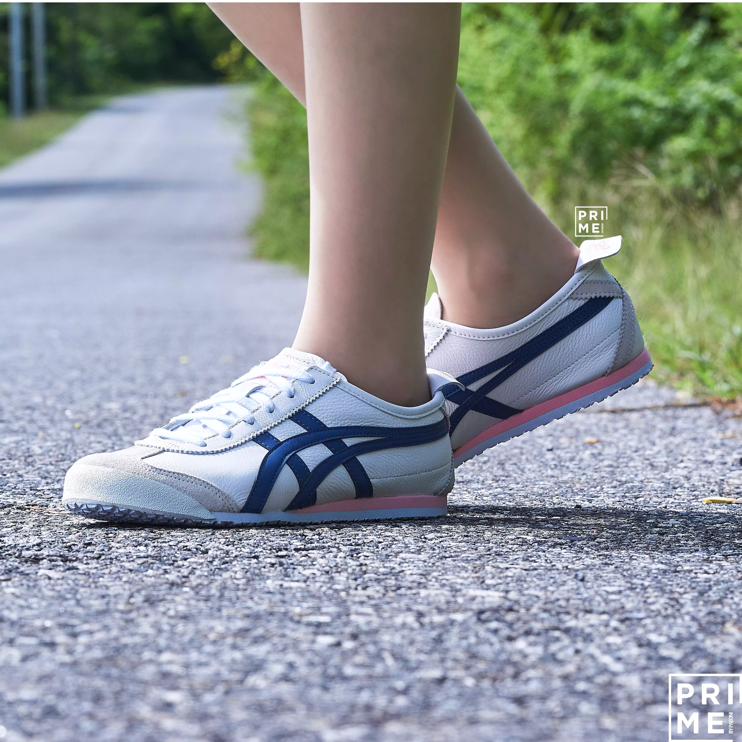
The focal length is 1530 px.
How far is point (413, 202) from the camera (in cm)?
100.2
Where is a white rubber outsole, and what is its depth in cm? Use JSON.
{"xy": [296, 516], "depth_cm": 101.3}
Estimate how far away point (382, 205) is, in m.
0.995
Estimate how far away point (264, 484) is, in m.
0.997
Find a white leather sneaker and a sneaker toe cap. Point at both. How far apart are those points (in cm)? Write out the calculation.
White leather sneaker: pixel (276, 455), depth ≈ 100.5 cm
Sneaker toe cap: pixel (125, 488), depth ≈ 98.0 cm
Gap across the image ≈ 9.7 cm
Depth gap = 100.5 - 98.0 = 2.5 cm
Total distance = √(gap across the image² + depth gap²) = √(9.7² + 2.5²) = 10.0 cm
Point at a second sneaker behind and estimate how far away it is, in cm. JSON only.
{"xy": [539, 357], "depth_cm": 111.3}
